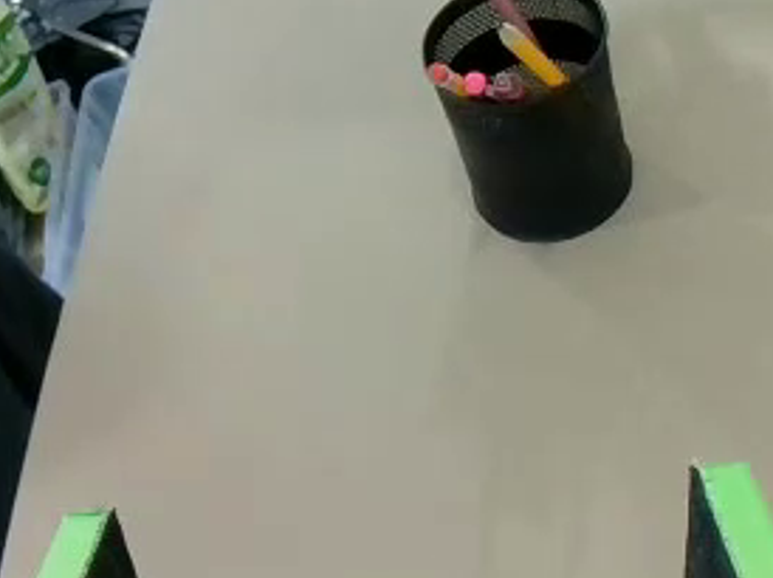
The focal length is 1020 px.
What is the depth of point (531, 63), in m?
0.41
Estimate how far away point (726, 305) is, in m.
0.44
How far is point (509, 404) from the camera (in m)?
0.45
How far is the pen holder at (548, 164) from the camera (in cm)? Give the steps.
Physical size ~ 7.3 cm
Edges: (454, 138), (611, 81)
Apparent size = sqrt((611 - 454)**2 + (138 - 81)**2) = 167 px
Depth = focal length * physical size / apparent size = 1020 * 7.3 / 167 = 44.6 cm
